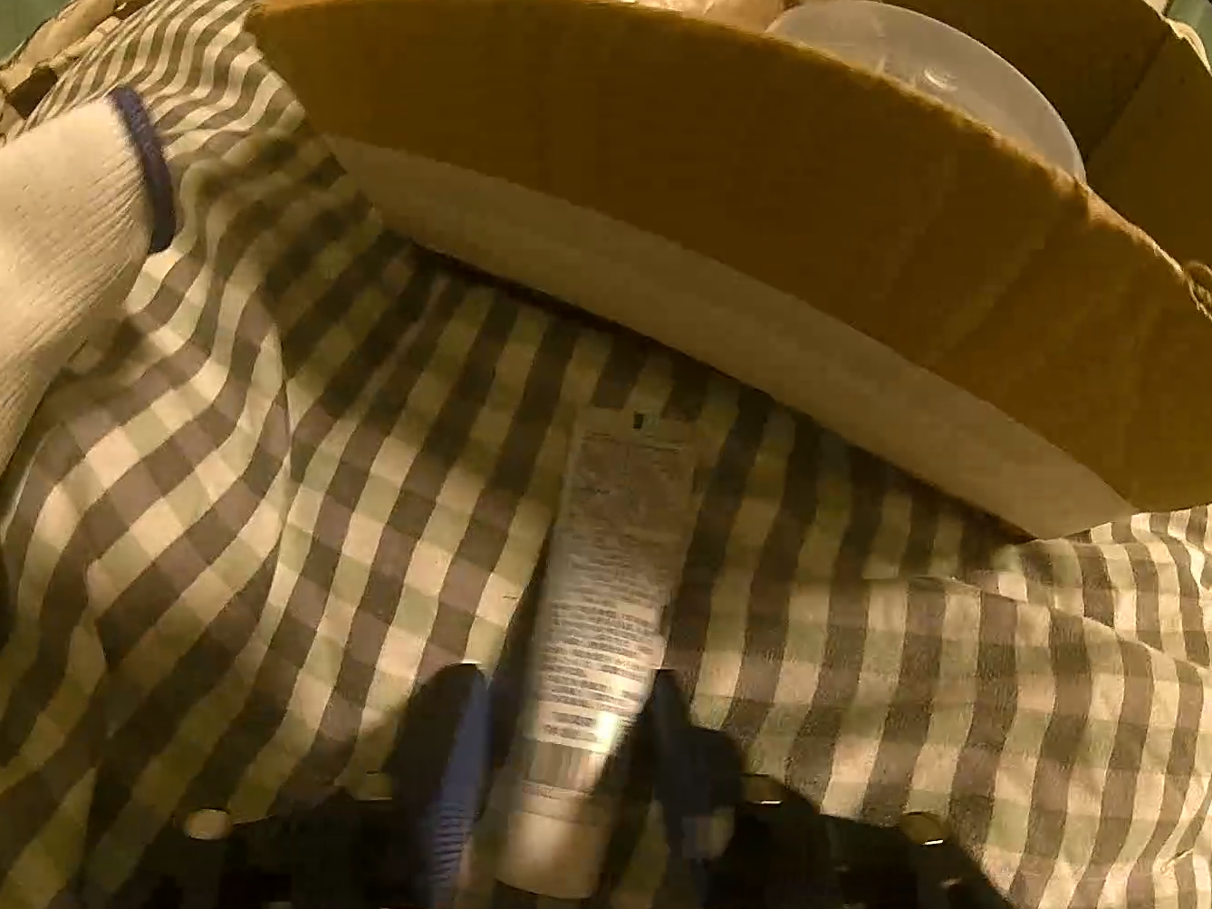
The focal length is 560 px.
The white tube and the cardboard box: which one is nearer to the camera? -> The cardboard box.
Teleop here, how wide is the white tube so I can set the jaws? A rough figure will do. Write numbers in words. -> One inch.
Taking depth into account, what's the distance between the white tube at (602, 618) and the cardboard box at (747, 201)? A rough figure will do. Write numbers in words. -> Three inches.
